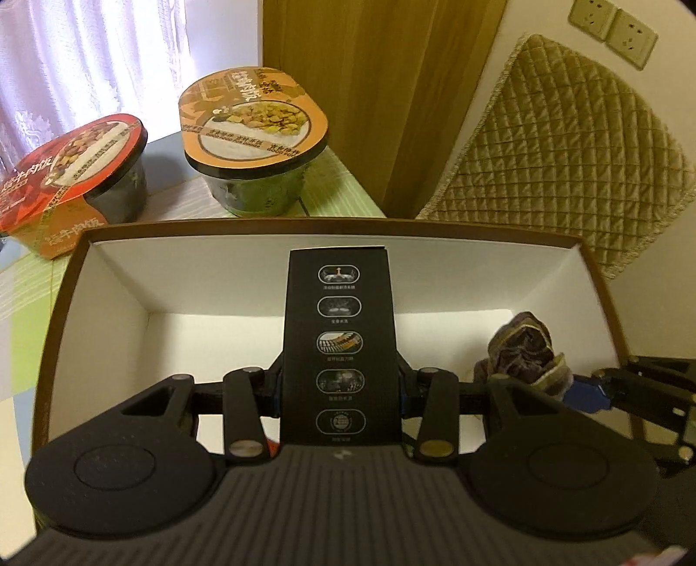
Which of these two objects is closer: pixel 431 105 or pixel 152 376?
pixel 152 376

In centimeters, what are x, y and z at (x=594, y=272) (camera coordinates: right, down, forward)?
(17.6, -0.3, 17.6)

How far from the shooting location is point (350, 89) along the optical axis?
46.7 centimetres

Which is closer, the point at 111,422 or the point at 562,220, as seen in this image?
the point at 111,422

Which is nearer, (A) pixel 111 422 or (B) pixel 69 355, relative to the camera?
(A) pixel 111 422

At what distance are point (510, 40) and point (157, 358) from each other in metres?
0.775

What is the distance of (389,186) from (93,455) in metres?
0.780

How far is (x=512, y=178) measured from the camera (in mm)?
563

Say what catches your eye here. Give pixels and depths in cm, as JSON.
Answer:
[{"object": "tall black FLYCO carton", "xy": [340, 344], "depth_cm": 11.3}]

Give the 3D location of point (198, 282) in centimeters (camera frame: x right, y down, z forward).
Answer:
(-9.7, 0.4, 20.4)

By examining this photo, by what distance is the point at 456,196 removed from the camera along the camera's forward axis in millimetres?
701

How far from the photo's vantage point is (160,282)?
20.2cm

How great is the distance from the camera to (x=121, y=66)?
2.365ft

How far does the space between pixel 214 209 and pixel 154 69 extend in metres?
0.966

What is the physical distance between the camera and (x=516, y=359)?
129mm

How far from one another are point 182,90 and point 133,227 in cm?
112.7

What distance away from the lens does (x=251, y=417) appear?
0.073 meters

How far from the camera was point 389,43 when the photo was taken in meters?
0.419
